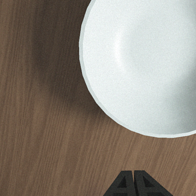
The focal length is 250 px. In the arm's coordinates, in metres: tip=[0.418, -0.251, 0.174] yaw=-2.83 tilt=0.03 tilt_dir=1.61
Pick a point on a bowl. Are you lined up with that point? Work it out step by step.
Bowl: at (173, 61)
Going straight down, the gripper lands at: (121, 98)
Offset right in the picture ≈ 0.049 m
Offset up in the picture ≈ 0.031 m
Picture right, in the arm's axes = (cos(yaw), sin(yaw)) = (cos(-2.83), sin(-2.83)) = (-0.952, -0.307)
Picture up, in the arm's axes = (-sin(yaw), cos(yaw)) = (0.307, -0.952)
Move = offset right × picture right + offset up × picture up = 0.049 × (-0.952, -0.307) + 0.031 × (0.307, -0.952) = (-0.037, -0.045) m
Goal = tip + move = (0.418, -0.251) + (-0.037, -0.045) = (0.381, -0.296) m
Length of the move = √((-0.037)² + (-0.045)²) = 0.058 m
Lined up (within 0.02 m)? 0.058 ≥ 0.02, so no
